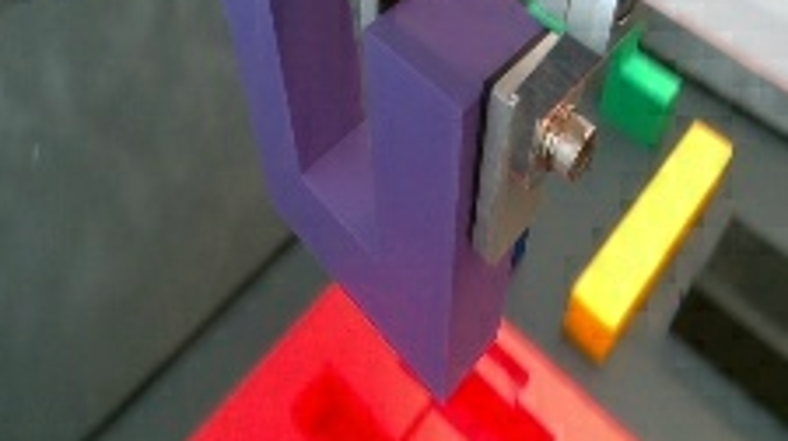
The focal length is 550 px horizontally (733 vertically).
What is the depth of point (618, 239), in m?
0.430
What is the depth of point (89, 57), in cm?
38.2
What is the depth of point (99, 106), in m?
0.387
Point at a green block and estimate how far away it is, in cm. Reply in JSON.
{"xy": [639, 96], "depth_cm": 51.3}
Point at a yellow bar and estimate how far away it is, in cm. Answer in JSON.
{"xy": [604, 302], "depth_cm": 40.3}
